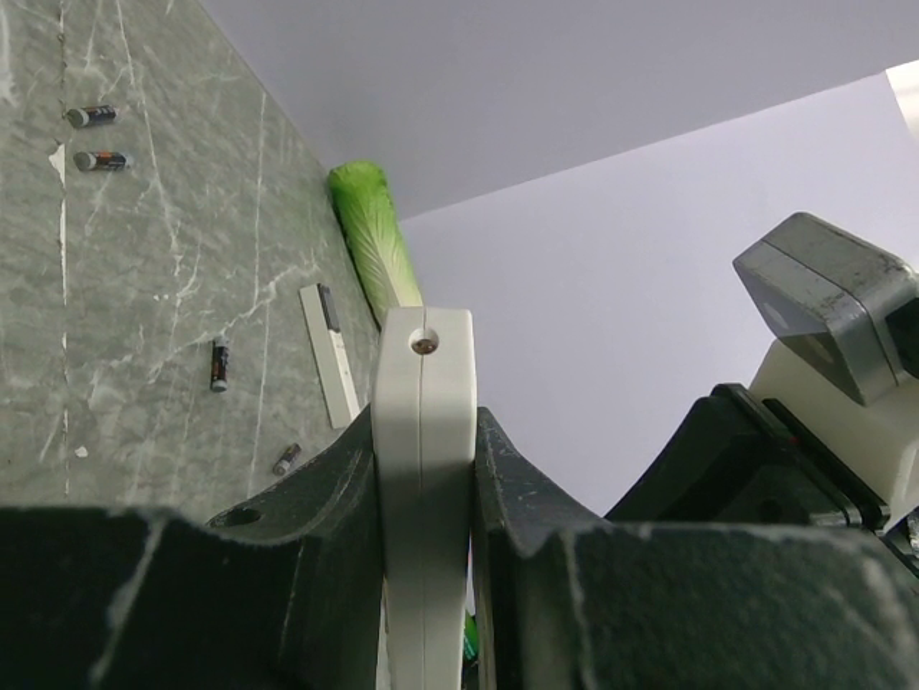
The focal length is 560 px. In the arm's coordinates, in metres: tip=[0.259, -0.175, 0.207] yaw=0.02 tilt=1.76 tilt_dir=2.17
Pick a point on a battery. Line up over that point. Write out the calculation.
Battery: at (112, 161)
Going straight down, the gripper lands at: (435, 415)
Gap right in the picture ≈ -0.138 m
Gap up in the picture ≈ 0.216 m
Picture right, in the arm's axes = (cos(yaw), sin(yaw)) = (cos(0.02), sin(0.02)) = (1.000, 0.020)
Picture up, in the arm's axes = (-sin(yaw), cos(yaw)) = (-0.020, 1.000)
Move = gap right × picture right + gap up × picture up = -0.138 × (1.000, 0.020) + 0.216 × (-0.020, 1.000) = (-0.142, 0.213) m
New position = tip + move = (0.259, -0.175) + (-0.142, 0.213) = (0.117, 0.038) m
Length of the move = √((-0.142)² + 0.213²) = 0.256 m
Lined up before moving (within 0.02 m)? 0.256 ≥ 0.02, so no
